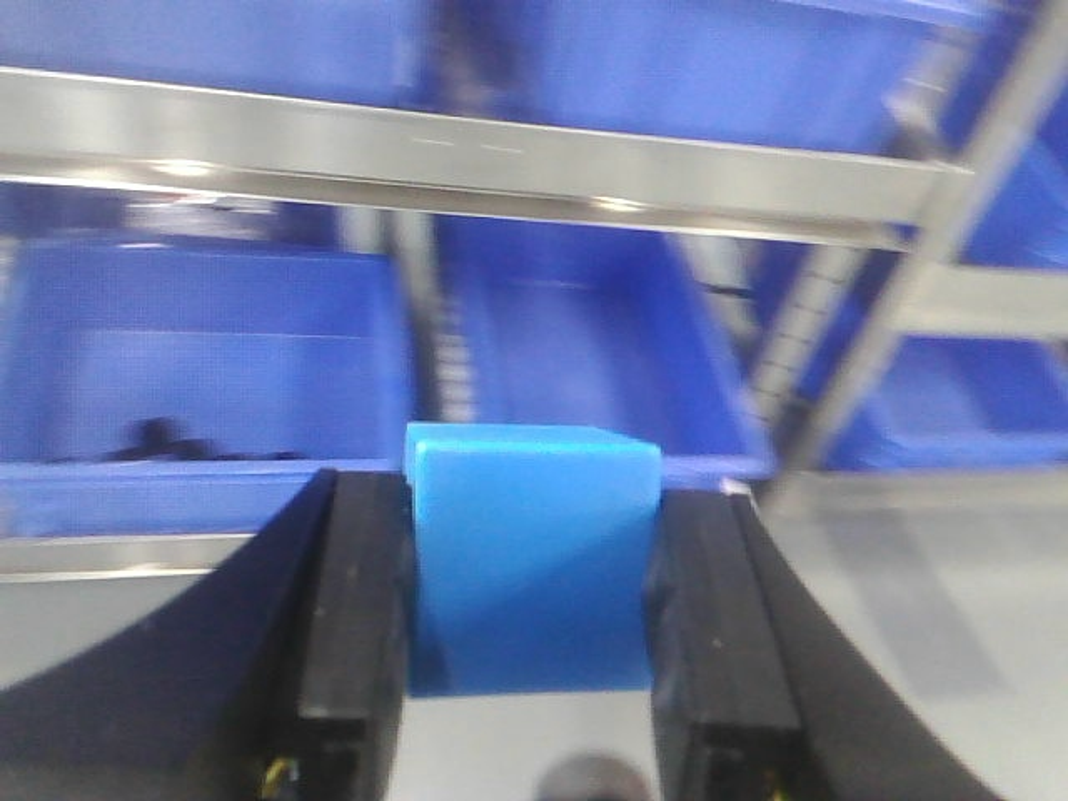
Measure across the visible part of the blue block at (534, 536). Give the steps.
Physical size ≈ 3.7 cm
Endpoints: (532, 426), (539, 691)
Size in pixels = sqrt((539 - 532)^2 + (691 - 426)^2) = 265 px
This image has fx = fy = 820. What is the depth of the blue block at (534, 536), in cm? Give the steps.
Distance = focal length * physical size / size in pixels = 820 * 3.7 / 265 = 11.4 cm
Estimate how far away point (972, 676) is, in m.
1.151
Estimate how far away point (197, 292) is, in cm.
105.3
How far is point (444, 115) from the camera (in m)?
0.688
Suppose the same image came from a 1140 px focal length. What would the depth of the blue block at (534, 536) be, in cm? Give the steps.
Distance = focal length * physical size / size in pixels = 1140 * 3.7 / 265 = 15.9 cm
